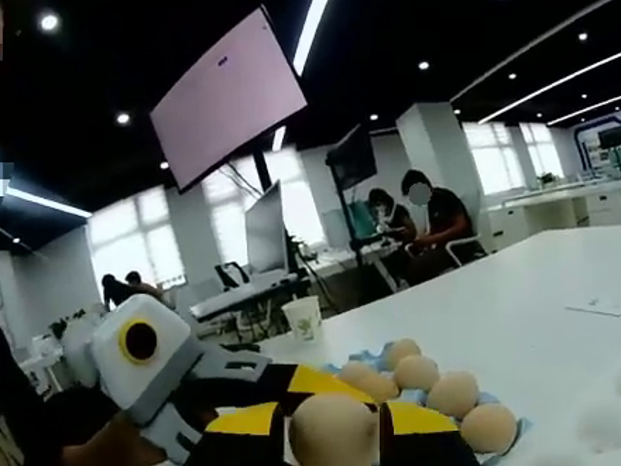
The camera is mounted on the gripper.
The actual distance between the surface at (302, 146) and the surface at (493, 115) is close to 373 cm.
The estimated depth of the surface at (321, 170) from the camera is 493 cm.
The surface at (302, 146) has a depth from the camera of 494 cm.
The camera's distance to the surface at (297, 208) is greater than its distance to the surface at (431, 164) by 76 cm.
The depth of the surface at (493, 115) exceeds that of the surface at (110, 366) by 454 cm.
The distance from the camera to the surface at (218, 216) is 468 cm.
